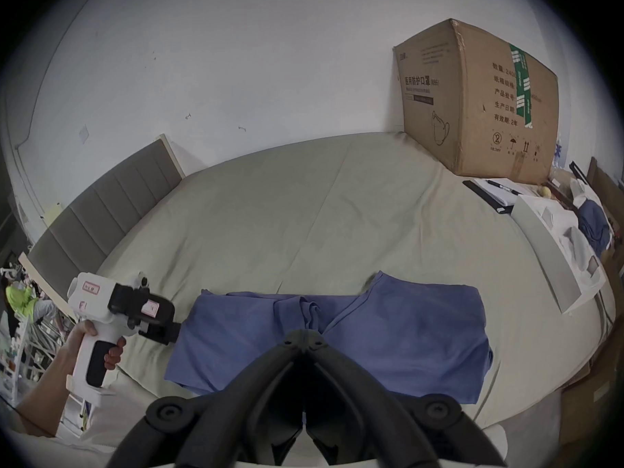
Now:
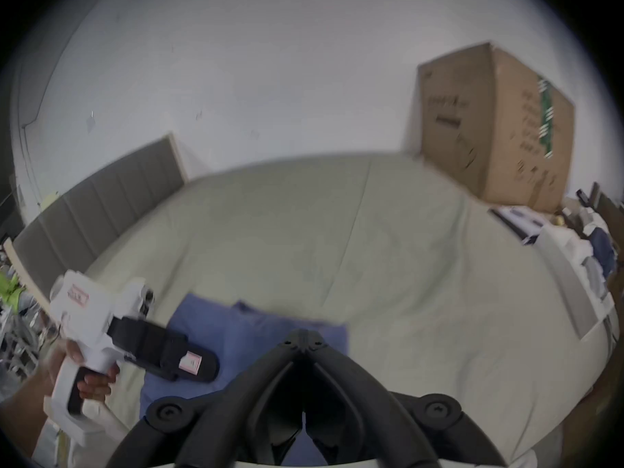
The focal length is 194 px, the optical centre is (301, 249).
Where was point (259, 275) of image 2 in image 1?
[241, 252]
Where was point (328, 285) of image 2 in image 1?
[293, 255]
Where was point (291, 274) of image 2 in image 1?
[266, 249]
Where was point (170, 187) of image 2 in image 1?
[168, 185]
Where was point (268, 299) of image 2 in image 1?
[246, 270]
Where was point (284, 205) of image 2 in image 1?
[266, 192]
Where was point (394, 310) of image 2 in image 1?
[346, 273]
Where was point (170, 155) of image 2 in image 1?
[165, 155]
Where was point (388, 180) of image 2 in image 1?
[364, 160]
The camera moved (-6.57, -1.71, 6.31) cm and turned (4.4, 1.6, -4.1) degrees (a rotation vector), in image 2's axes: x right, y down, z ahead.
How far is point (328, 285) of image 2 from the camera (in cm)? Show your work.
Same point in image 1: (293, 255)
Lens distortion: small
With the camera's turn undone = (293, 255) rotated by (-4.4, -1.6, 4.1) degrees = (287, 269)
Shift in x = 287 - 328 = -41 px
Pixels from centre = 287 - 301 = -14 px
Depth = (focal length · move right - pixels from centre · move ahead) / shift = (194 · (-6.57) - (-14) · 6.31) / (-41) = (-1274.58 - (-88.34)) / (-41) = -1186.24 / (-41) = 28.9 cm
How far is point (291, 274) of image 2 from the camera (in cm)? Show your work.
Same point in image 1: (266, 249)
Lens distortion: small
With the camera's turn undone = (266, 249) rotated by (-4.4, -1.6, 4.1) degrees = (260, 261)
Shift in x = 260 - 291 = -31 px
Pixels from centre = 260 - 301 = -41 px
Depth = (focal length · move right - pixels from centre · move ahead) / shift = (194 · (-6.57) - (-41) · 6.31) / (-31) = (-1274.58 - (-258.71)) / (-31) = -1015.87 / (-31) = 32.8 cm
